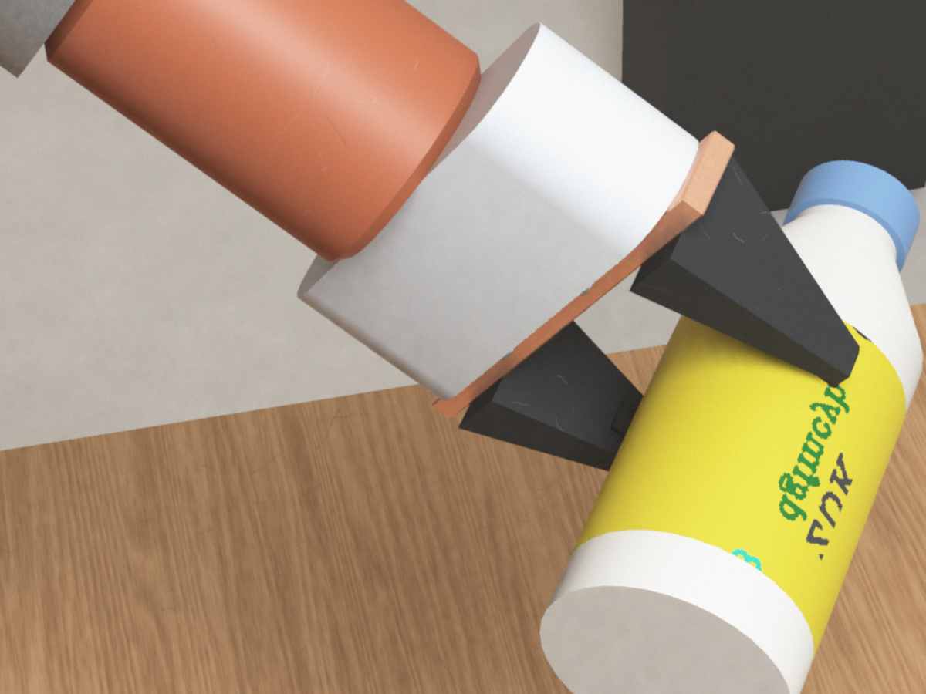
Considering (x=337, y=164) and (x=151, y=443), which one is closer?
(x=337, y=164)

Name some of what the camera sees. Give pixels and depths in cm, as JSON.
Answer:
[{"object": "bottle", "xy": [747, 477], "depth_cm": 58.5}]

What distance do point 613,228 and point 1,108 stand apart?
1672 mm

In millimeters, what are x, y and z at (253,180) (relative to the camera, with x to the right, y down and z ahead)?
(-44, -35, 590)

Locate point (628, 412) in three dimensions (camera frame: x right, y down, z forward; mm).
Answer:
(38, 15, 648)

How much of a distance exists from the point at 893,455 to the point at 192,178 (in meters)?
1.294

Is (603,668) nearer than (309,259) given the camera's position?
Yes

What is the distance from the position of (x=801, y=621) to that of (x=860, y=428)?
50mm

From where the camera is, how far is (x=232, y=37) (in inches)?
22.59

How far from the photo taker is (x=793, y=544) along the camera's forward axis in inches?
22.92

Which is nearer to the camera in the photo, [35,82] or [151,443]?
[151,443]

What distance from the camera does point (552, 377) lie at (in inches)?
25.33

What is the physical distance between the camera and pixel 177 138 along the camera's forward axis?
59.0 centimetres

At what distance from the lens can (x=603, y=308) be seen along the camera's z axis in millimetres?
2003

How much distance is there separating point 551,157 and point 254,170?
0.064 meters

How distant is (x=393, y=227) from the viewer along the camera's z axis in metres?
0.601

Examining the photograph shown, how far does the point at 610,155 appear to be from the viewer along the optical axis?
571 millimetres

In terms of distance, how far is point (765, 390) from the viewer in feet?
1.968
